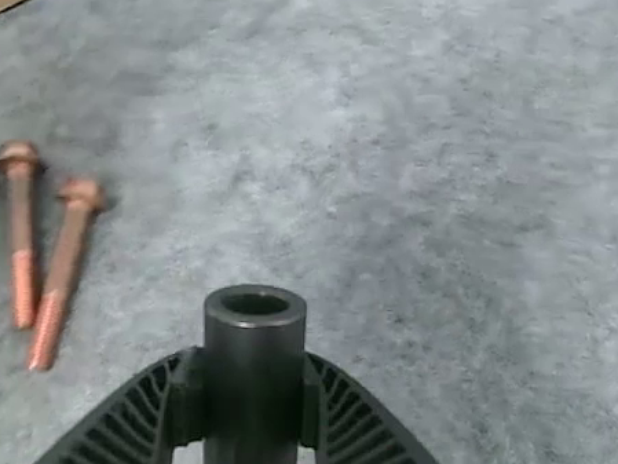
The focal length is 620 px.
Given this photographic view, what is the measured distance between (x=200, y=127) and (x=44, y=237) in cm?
7.7

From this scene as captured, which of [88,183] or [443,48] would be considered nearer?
[88,183]

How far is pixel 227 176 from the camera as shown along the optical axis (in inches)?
9.80

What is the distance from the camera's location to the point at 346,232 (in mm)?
236

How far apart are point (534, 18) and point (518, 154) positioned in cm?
6.1

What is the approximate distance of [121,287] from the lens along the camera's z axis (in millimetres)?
237

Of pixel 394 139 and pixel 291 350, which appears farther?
pixel 394 139

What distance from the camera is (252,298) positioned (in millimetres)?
131

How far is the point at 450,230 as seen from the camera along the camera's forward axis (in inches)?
9.16

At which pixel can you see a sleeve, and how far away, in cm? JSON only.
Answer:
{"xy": [255, 384], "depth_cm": 11.5}

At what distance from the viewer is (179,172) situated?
0.251 meters

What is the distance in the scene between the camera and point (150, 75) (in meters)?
0.269

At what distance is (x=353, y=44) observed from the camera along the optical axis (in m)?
0.264

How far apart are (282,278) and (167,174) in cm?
6.6

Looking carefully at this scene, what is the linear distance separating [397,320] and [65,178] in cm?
14.7

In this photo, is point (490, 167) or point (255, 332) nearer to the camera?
point (255, 332)

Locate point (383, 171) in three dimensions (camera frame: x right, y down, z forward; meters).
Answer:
(0.029, -0.023, 0.243)

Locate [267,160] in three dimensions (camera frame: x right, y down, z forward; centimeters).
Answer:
(-1.7, -2.9, 25.0)
